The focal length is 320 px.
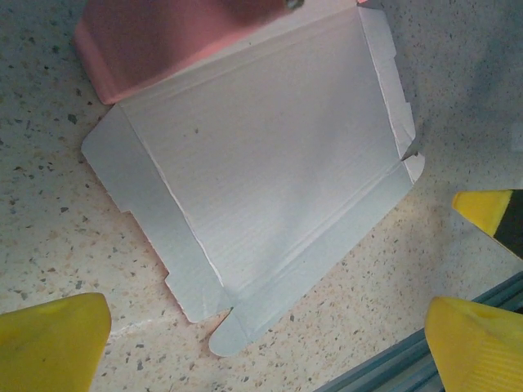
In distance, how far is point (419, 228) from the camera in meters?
0.301

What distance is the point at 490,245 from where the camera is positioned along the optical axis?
39.5 cm

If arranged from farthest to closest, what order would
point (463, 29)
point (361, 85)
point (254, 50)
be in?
point (463, 29)
point (361, 85)
point (254, 50)

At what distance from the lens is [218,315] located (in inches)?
7.29

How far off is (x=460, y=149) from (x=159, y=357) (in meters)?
0.343

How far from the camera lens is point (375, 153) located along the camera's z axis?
0.840ft

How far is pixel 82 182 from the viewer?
0.466 feet

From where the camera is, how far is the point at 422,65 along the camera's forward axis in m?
0.286

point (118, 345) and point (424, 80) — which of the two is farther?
point (424, 80)

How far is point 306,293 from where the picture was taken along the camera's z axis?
22.4 cm

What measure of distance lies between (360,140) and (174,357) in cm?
19.4

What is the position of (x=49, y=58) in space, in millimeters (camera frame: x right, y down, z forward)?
(-89, -58, 132)

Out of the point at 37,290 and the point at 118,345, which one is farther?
the point at 118,345

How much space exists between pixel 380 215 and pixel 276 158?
0.382ft

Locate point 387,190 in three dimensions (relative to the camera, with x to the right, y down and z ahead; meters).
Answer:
(0.106, -0.005, 0.267)

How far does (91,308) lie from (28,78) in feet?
0.336

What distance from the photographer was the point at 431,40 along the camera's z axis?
0.291 metres
